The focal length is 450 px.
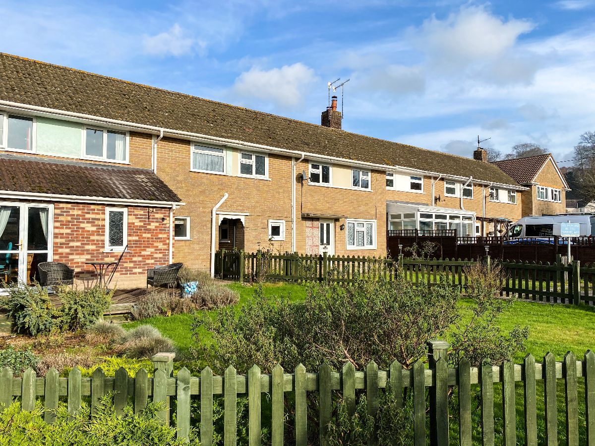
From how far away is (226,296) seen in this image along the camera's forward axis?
1120 cm

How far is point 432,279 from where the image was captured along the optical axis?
612 inches

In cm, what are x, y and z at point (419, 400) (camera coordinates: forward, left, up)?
(340, -92, -135)

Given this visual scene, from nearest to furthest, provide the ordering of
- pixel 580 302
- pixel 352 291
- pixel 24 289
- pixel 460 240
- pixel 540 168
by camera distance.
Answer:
1. pixel 352 291
2. pixel 24 289
3. pixel 580 302
4. pixel 460 240
5. pixel 540 168

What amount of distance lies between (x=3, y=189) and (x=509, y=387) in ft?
41.5

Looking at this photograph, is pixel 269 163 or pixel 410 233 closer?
pixel 269 163

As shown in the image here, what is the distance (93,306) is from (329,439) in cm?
609

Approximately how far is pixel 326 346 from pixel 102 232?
1143cm

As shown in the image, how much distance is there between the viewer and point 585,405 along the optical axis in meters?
3.68

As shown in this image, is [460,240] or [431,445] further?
[460,240]

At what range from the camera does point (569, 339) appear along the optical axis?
8.23m

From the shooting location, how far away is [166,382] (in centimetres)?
333

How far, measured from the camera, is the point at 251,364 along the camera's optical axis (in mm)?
4215

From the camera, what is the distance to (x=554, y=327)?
9312 millimetres

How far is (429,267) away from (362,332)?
1016cm

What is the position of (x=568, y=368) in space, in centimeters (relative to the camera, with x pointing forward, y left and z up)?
(359, -217, -116)

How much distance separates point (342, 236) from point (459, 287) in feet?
56.6

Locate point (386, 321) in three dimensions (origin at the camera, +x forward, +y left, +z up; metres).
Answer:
(4.38, -0.86, -0.96)

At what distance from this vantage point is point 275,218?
797 inches

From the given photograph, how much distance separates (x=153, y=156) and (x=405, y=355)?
1444 centimetres

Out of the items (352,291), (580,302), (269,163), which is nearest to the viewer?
(352,291)

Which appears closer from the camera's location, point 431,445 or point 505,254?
point 431,445

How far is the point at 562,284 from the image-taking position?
12477 mm
